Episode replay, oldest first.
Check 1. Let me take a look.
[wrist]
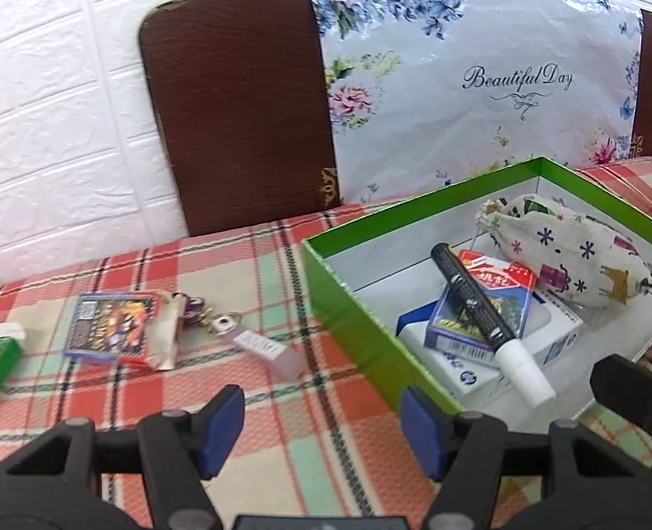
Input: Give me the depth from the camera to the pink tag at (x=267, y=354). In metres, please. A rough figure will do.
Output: 0.30
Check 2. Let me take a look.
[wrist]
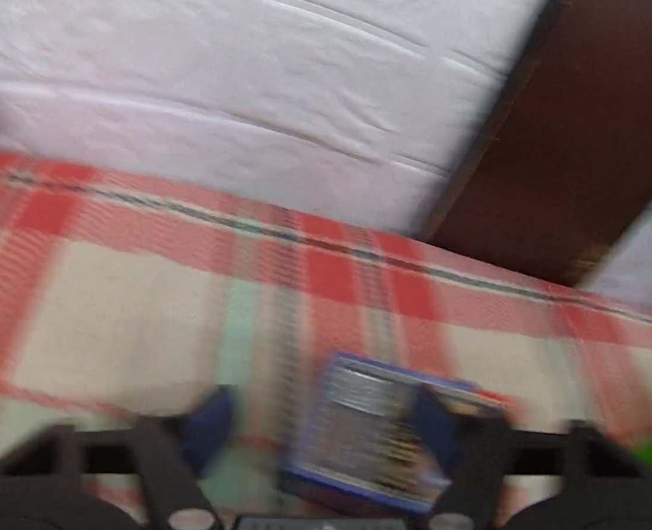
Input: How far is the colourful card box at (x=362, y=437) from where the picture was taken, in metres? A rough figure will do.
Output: 0.14
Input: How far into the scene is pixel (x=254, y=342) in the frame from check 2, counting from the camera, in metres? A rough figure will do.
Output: 0.18
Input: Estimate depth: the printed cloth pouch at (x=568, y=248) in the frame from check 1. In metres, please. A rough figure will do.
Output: 0.27
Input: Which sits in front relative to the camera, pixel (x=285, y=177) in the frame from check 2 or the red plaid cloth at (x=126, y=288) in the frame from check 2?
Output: red plaid cloth at (x=126, y=288) in the frame from check 2
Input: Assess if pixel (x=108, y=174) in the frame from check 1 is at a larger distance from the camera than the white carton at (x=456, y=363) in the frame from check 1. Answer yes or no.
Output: Yes.
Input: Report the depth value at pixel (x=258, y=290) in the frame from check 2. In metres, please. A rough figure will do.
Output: 0.20
